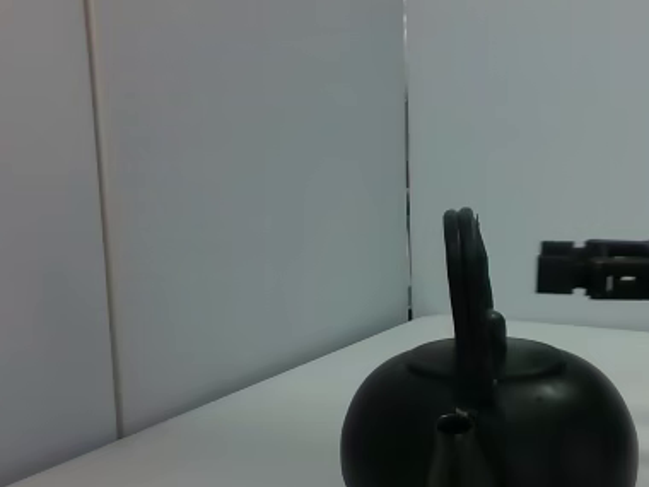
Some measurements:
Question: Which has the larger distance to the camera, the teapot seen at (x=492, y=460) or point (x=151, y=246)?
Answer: point (x=151, y=246)

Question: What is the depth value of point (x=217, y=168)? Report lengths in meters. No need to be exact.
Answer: about 0.73 meters

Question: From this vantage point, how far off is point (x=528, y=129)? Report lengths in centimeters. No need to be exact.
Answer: about 91 centimeters

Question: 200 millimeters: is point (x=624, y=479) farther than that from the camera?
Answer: yes

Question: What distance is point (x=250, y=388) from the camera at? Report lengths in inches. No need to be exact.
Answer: about 30 inches

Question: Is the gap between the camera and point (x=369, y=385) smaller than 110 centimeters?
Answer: yes

